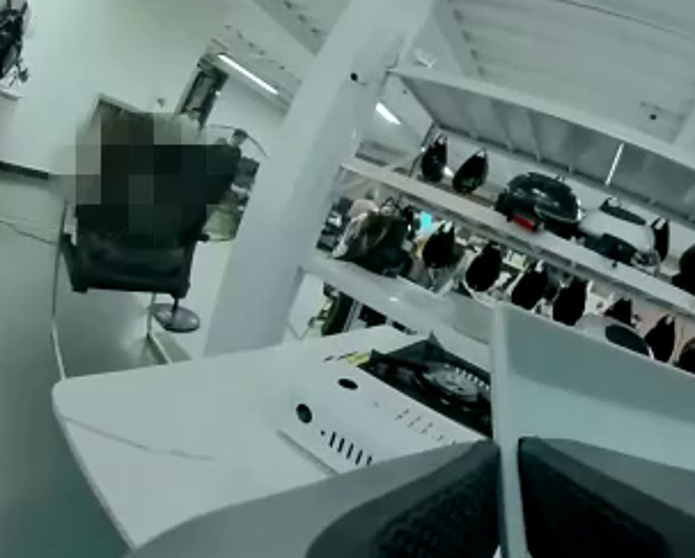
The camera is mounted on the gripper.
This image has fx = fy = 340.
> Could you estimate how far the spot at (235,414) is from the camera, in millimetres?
416 mm.
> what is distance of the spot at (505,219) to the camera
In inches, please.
Its depth is about 38.2 in.
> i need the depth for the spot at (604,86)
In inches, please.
Looks like 74.0 in.
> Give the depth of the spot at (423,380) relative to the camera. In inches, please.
It's roughly 17.4 in from the lens.
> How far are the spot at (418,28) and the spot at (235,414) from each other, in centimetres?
About 161.6 cm, straight-line.
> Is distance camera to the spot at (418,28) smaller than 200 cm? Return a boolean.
true
